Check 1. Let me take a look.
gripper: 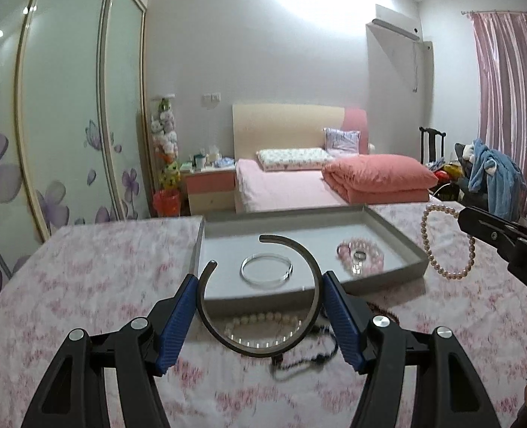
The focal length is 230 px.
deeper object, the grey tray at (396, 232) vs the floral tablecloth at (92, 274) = the grey tray
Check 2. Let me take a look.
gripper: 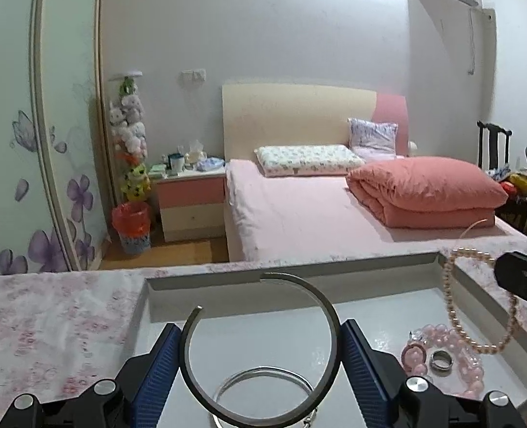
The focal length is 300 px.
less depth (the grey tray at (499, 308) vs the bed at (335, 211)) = the grey tray
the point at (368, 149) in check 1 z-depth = 240 cm
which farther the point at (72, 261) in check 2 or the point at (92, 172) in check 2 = the point at (92, 172) in check 2
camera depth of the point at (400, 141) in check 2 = 225 cm
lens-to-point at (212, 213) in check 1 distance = 214 cm
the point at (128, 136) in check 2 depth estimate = 182 cm
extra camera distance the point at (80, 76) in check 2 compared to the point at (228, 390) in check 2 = 130 cm
